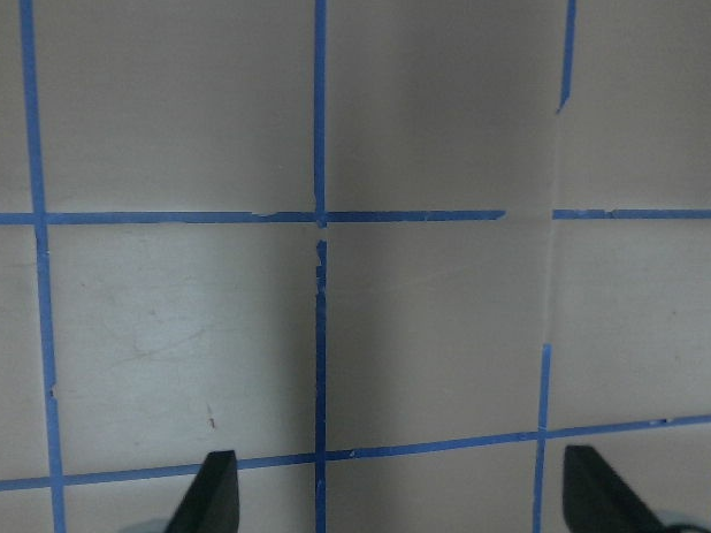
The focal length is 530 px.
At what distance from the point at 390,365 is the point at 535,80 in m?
0.313

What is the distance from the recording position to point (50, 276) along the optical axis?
0.459 m

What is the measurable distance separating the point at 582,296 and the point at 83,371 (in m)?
0.493

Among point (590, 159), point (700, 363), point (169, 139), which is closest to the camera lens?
point (169, 139)

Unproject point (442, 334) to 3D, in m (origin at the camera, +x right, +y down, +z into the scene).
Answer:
(0.087, 0.068, 0.537)

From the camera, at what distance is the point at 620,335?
22.73 inches

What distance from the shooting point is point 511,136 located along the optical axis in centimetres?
52.2

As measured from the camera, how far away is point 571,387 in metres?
0.574

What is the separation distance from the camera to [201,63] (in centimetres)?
45.9

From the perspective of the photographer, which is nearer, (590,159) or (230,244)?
(230,244)

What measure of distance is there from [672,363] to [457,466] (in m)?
0.271

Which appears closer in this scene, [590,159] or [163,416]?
[163,416]

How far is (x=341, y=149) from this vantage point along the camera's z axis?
49.2cm

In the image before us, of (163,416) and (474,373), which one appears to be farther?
(474,373)

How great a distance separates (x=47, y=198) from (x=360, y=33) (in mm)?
307

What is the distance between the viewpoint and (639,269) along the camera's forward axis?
22.47 inches

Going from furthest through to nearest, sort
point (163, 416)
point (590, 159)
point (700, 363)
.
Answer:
point (700, 363)
point (590, 159)
point (163, 416)

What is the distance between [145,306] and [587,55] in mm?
485

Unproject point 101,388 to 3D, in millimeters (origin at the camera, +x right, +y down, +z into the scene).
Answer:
(-228, 110, 480)

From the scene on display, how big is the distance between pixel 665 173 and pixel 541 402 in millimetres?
275

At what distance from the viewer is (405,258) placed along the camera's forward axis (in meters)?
0.518

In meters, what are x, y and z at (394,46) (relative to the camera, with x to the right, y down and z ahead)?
(0.035, -0.201, 0.488)

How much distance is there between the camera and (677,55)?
21.44 inches
